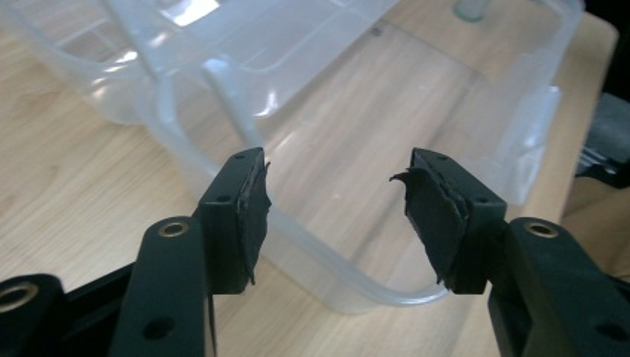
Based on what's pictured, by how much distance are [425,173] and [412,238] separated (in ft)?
0.57

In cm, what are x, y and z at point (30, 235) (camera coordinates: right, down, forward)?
(-19.6, 3.9, 22.1)

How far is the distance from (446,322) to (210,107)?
25.9cm

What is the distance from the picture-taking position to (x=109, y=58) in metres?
0.30

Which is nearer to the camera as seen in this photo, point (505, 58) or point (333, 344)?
point (333, 344)

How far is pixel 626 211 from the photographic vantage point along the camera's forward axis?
29.9 cm

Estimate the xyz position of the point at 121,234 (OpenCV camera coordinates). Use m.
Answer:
(-0.138, 0.040, 0.229)

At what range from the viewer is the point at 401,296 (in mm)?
135

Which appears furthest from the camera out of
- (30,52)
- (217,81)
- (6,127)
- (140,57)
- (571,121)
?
(571,121)

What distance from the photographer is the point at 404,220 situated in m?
0.26

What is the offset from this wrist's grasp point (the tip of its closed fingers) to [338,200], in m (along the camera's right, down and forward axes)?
(0.014, 0.022, 0.156)

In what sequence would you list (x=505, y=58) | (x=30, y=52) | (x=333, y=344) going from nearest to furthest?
(x=333, y=344) < (x=30, y=52) < (x=505, y=58)

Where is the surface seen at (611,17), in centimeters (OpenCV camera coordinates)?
(44.2, -24.1, 48.0)

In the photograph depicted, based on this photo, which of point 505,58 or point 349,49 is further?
point 505,58

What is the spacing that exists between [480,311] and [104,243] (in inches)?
10.83

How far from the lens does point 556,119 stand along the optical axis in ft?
1.13

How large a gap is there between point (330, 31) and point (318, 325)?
0.592 feet

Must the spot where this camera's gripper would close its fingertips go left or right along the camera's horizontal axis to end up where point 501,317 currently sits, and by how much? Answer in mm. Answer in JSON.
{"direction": "right", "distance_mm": 36}

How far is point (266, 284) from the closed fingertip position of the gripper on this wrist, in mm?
147

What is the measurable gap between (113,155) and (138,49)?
0.14 metres

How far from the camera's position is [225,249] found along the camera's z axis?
8.1 centimetres

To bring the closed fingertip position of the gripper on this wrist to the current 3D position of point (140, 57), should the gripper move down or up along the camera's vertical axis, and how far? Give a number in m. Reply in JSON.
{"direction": "up", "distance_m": 0.051}

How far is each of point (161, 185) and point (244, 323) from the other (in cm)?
12.2

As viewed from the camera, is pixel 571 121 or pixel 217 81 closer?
pixel 217 81

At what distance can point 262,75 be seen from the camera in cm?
12.0

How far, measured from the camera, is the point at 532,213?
0.28 metres

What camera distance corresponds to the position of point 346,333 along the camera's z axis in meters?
0.22
